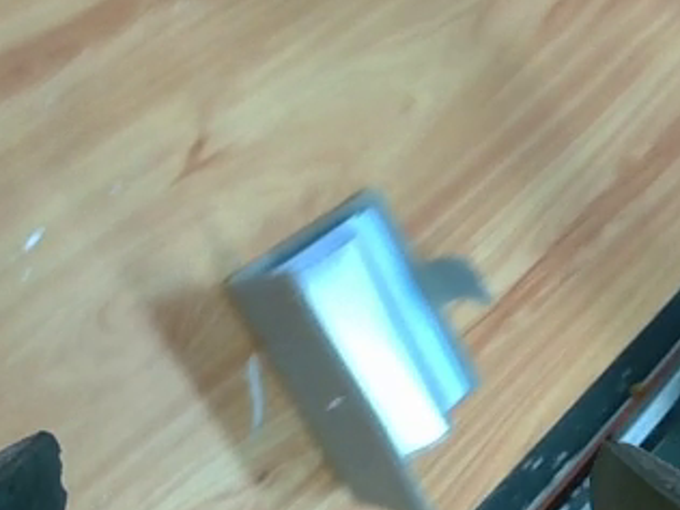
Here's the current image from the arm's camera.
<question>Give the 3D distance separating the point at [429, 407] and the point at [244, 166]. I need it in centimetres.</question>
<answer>Roughly 13.0 cm.</answer>
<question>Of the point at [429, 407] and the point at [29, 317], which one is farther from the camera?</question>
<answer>The point at [429, 407] sits farther back.</answer>
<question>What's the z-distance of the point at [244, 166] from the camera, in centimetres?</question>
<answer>Close to 39.3 cm.</answer>
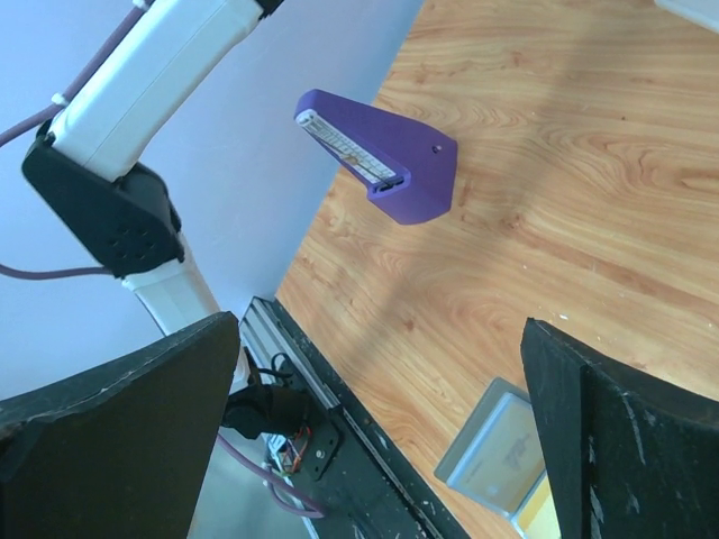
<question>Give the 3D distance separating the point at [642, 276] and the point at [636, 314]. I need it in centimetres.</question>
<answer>Roughly 3.2 cm.</answer>
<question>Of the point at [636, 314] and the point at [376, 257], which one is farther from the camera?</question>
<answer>The point at [376, 257] sits farther back.</answer>
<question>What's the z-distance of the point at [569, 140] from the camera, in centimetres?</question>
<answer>Close to 47.4 cm.</answer>
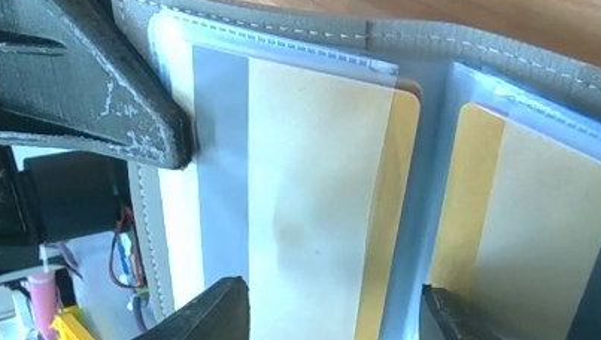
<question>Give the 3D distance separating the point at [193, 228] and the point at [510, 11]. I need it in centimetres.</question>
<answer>Roughly 9.1 cm.</answer>
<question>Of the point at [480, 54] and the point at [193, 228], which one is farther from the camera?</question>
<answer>The point at [193, 228] sits farther back.</answer>
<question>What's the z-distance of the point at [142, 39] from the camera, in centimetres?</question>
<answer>Close to 14.5 cm.</answer>
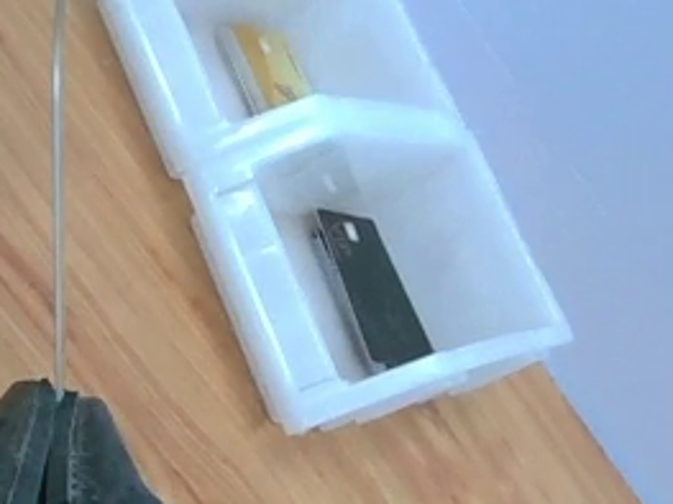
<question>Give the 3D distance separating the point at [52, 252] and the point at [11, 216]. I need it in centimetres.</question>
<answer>Roughly 2.2 cm.</answer>
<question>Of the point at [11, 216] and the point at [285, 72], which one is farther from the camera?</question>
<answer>The point at [285, 72] sits farther back.</answer>
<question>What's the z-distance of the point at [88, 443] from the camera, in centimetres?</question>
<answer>Close to 11.5 cm.</answer>
